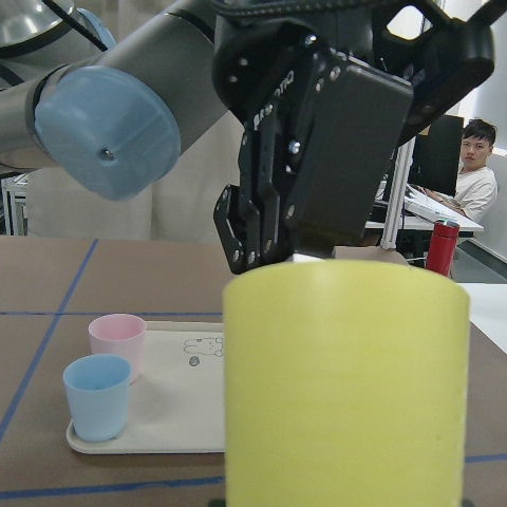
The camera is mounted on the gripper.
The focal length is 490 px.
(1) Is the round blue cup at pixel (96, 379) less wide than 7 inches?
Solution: yes
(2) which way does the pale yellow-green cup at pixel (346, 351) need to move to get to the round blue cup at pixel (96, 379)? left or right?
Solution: left
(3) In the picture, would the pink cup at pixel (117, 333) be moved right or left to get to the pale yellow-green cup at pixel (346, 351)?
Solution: right
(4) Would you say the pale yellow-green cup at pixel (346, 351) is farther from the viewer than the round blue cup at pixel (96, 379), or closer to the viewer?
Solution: closer
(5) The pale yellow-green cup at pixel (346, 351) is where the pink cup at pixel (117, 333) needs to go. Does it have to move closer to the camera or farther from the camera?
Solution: closer
